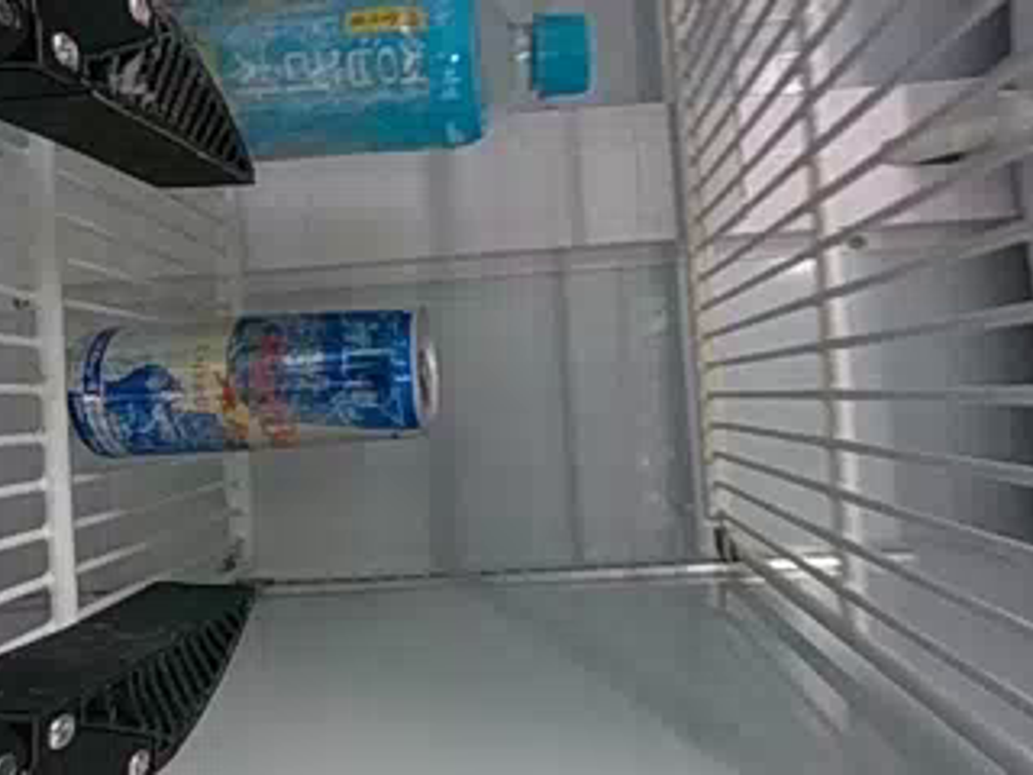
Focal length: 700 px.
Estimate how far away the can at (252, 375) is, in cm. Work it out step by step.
Physical size ≈ 5.0 cm
Edge pixels: (249, 316), (257, 448)
Apparent size = √((257 - 249)² + (448 - 316)²) = 132 px
Distance = focal length × physical size / apparent size = 700 × 5.0 / 132 = 26.5 cm
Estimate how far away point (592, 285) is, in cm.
43.3
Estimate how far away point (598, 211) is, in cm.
41.9
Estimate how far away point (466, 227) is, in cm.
42.4
